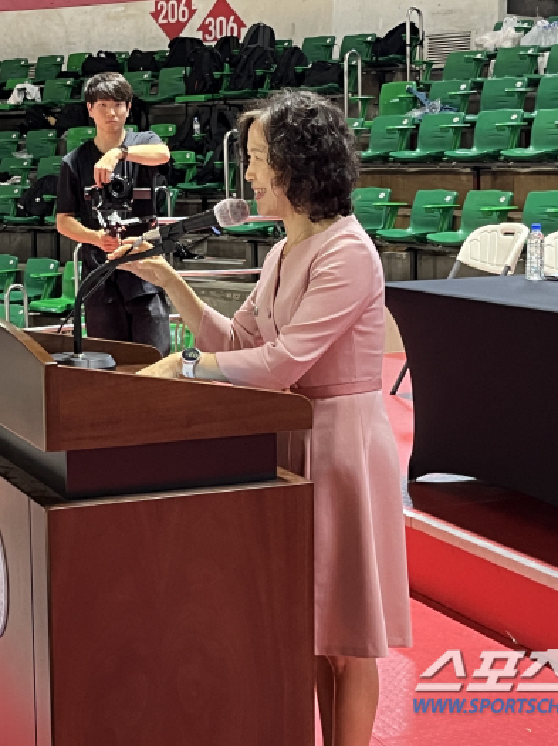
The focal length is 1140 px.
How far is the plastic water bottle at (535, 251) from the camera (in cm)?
374.7
